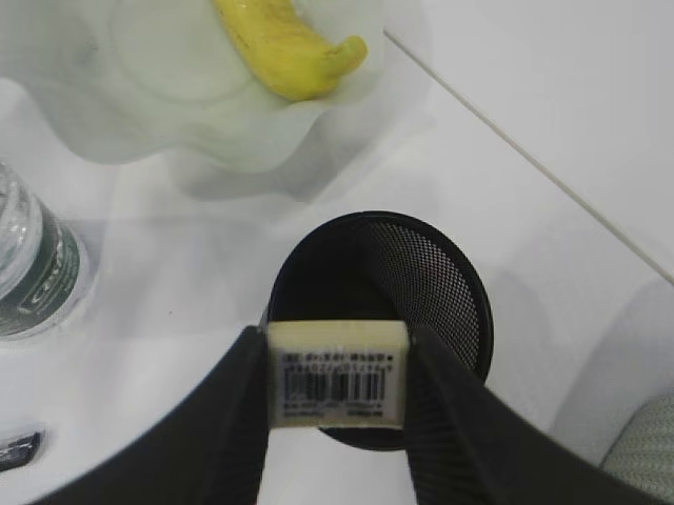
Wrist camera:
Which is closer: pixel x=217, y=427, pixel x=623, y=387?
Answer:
pixel x=217, y=427
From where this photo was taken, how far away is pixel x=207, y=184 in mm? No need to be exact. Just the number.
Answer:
294
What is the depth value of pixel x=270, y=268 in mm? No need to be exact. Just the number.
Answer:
287
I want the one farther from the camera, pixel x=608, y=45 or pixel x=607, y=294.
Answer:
pixel x=608, y=45
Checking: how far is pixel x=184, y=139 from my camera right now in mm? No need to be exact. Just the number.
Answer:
291
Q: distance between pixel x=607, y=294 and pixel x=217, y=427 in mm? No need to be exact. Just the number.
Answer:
304
